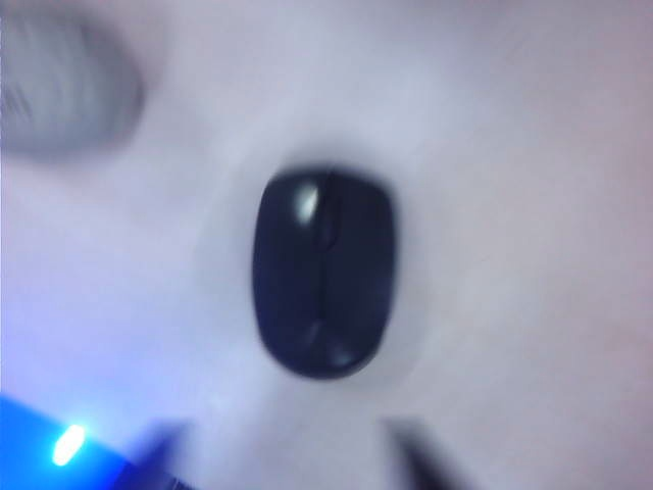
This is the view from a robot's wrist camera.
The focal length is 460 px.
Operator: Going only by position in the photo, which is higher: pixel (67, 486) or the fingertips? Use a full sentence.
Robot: The fingertips are higher in the photo.
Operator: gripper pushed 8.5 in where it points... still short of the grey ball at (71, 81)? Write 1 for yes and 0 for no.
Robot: 0
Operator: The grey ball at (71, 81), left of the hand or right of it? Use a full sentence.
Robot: Relative to the end effector, the grey ball at (71, 81) falls on the left.
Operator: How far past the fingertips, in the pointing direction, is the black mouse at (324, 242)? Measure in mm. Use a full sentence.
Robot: Measured along the approach axis, the fingertips are short of the black mouse at (324, 242) by 109 mm.
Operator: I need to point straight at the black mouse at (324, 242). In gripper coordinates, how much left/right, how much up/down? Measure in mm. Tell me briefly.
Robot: The gripper should go 3 mm right and 23 mm down.
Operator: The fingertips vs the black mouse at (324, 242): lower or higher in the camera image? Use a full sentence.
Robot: In the camera image, the fingertips appear lower than the black mouse at (324, 242).
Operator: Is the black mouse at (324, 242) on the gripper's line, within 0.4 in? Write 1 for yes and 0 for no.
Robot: 0
